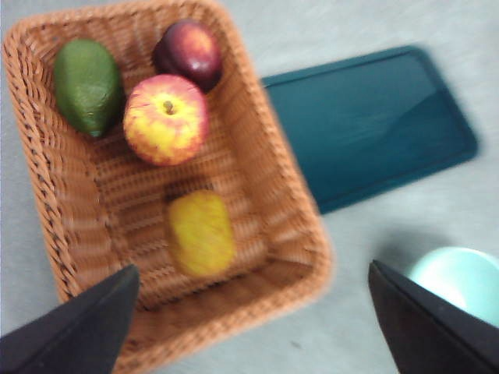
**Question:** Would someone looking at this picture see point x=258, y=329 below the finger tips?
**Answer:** Yep.

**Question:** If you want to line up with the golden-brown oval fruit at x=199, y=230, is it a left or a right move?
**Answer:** Measured against the claw, the golden-brown oval fruit at x=199, y=230 lies left.

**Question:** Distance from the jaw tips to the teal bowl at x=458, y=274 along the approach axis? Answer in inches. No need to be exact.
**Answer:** For the fingertips to be even with the teal bowl at x=458, y=274, the arm must advance 8 in.

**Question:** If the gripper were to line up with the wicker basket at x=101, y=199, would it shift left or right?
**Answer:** Aligning the TCP with the wicker basket at x=101, y=199 requires a shift to the left.

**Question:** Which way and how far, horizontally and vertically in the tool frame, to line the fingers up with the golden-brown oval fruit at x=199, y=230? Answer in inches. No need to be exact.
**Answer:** To center the golden-brown oval fruit at x=199, y=230 on the tool axis, the gripper moves 2 in left and 2 in down.

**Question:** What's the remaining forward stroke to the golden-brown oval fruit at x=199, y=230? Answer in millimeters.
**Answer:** Along where the gripper points, the separation between its tips and the golden-brown oval fruit at x=199, y=230 is 139 mm.

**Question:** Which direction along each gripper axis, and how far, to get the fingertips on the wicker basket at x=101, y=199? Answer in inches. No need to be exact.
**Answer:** The TCP reaches the wicker basket at x=101, y=199 after a tool-frame translation of 5 in left, 2 in down and 7 in forward.

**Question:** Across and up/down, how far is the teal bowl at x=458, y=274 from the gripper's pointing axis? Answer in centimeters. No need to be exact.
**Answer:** In the end effector's frame, pointing the fingers straight at the teal bowl at x=458, y=274 calls for a shift of 20 cm right and 14 cm down.

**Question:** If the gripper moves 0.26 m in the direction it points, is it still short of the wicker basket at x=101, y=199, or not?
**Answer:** nope

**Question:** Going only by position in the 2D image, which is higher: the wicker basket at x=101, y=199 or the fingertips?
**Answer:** In the 2D image, the wicker basket at x=101, y=199 appears higher than the fingertips.

